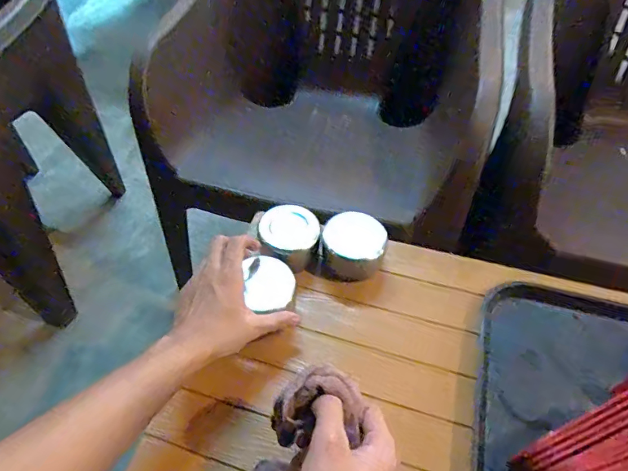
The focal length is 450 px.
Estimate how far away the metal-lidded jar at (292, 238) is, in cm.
59.2
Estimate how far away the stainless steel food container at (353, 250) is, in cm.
57.9
